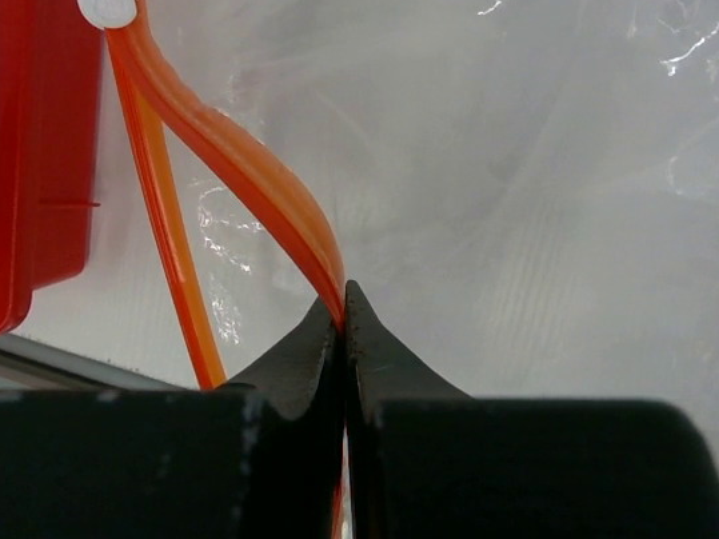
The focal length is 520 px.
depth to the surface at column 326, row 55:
10.7 in.
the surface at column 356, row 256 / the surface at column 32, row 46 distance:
7.0 in.
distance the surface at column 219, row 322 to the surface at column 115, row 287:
2.6 in.
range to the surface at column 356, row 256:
11.1 in.
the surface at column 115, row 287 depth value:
11.7 in.
